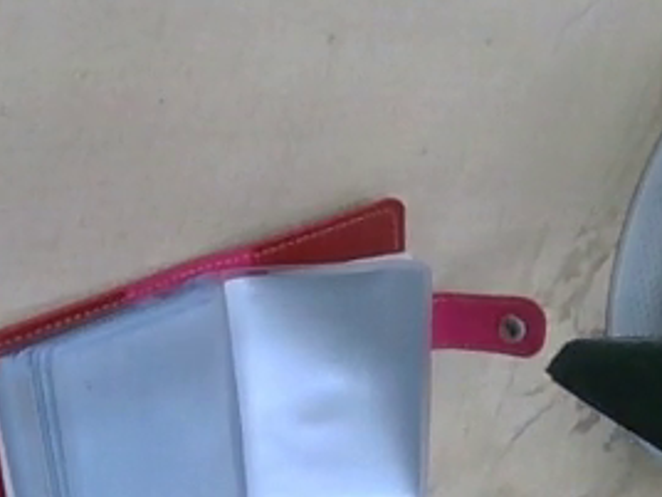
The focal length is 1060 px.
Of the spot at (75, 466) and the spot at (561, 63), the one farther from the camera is the spot at (561, 63).
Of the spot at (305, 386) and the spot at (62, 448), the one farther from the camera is the spot at (305, 386).
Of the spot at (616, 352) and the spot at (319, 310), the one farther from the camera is the spot at (319, 310).
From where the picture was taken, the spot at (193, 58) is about 29.8 cm away.
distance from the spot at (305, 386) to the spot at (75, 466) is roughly 8.2 cm
